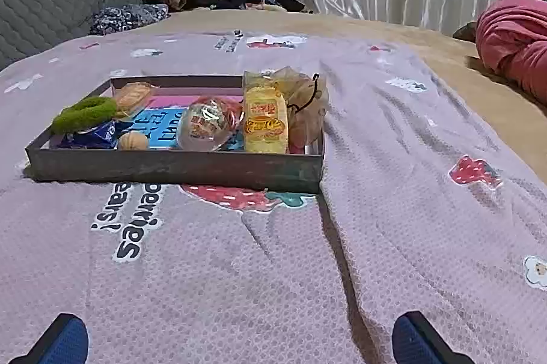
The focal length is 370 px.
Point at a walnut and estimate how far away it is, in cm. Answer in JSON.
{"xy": [133, 141], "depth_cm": 34.7}
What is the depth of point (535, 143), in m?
0.431
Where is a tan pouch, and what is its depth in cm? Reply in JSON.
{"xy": [306, 111], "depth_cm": 34.1}
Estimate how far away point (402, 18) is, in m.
2.248
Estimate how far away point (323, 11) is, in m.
2.179
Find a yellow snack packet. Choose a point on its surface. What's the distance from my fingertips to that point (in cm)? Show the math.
Where the fingertips would meet: pixel (246, 311), depth ≈ 12.9 cm
Yellow snack packet: pixel (265, 120), depth ≈ 32.5 cm
Ahead = object depth - fingertip depth = 32.5 - 12.9 = 19.6 cm
Right of the fingertips ≈ 2.0 cm
Down from the fingertips ≈ -11.6 cm
Distance = sqrt(ahead^2 + right^2 + down^2) = sqrt(19.6^2 + 2.0^2 + (-11.6)^2) = 22.9 cm
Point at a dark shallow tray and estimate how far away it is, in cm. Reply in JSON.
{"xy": [174, 168], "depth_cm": 32.7}
